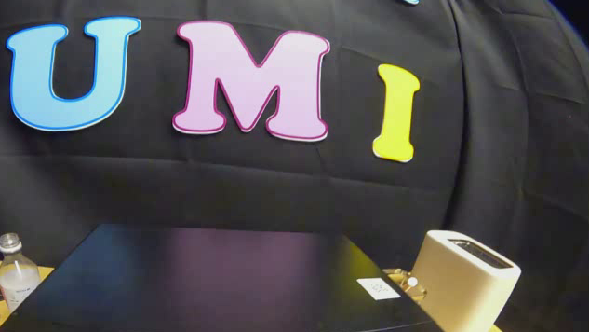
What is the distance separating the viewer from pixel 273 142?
703 millimetres

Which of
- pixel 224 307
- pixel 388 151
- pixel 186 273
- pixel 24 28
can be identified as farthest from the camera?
pixel 388 151

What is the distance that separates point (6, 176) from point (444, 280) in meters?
0.945

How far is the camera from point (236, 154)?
2.212 ft

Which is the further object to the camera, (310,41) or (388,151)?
(388,151)

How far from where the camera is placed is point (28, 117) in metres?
0.476

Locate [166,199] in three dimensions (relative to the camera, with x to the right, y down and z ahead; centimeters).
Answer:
(-27.8, 7.9, 62.0)

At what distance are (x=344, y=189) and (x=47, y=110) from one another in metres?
0.740

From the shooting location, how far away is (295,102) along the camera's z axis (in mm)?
716

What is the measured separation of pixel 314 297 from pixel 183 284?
0.102 m

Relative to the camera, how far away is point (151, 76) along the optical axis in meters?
0.590

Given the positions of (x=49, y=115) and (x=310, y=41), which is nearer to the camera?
(x=49, y=115)

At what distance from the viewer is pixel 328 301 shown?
211 millimetres

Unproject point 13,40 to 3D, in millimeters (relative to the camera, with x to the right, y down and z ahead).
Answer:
(-592, -399, 432)

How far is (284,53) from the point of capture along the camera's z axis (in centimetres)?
69.8

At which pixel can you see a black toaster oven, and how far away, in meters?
(213, 283), 0.208 meters

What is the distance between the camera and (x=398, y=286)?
252 millimetres

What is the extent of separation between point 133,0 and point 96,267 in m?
0.689

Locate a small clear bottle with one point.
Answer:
(17, 270)

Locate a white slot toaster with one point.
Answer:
(465, 283)
